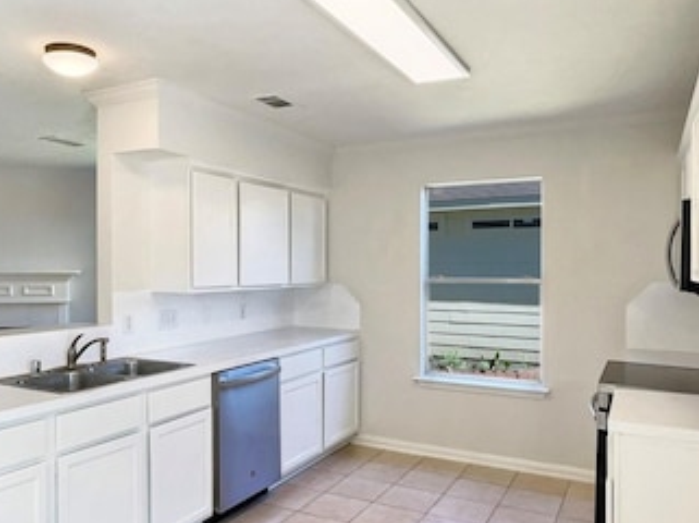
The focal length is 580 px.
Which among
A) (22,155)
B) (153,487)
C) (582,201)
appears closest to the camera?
(153,487)

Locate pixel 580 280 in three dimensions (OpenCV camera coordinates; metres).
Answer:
(1.58, 0.14, 4.15)

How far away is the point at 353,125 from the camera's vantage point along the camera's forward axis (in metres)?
4.17

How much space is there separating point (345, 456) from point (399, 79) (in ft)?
9.35

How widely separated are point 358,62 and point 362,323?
96.1 inches

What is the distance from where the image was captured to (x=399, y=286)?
4.70 metres

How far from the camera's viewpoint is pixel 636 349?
12.9 ft

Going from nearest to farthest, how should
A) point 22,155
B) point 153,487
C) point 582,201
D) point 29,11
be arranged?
1. point 29,11
2. point 153,487
3. point 582,201
4. point 22,155

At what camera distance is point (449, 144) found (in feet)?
14.9

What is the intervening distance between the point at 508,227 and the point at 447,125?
1088 mm

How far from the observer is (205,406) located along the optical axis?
10.3 feet

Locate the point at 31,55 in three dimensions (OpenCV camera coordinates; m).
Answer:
(-1.51, -0.96, 2.73)

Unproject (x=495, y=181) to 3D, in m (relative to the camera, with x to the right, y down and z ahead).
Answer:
(1.06, -0.57, 4.43)

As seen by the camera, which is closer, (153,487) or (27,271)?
(153,487)

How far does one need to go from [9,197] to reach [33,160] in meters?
0.93

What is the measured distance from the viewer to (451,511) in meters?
3.52

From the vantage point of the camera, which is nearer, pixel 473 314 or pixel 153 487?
pixel 153 487

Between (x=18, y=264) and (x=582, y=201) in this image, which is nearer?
(x=582, y=201)

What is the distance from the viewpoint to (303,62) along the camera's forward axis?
9.49 ft

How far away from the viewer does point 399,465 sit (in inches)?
170

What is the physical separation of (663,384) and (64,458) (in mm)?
2737

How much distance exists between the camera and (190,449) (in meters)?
3.01

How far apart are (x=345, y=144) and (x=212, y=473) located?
279cm
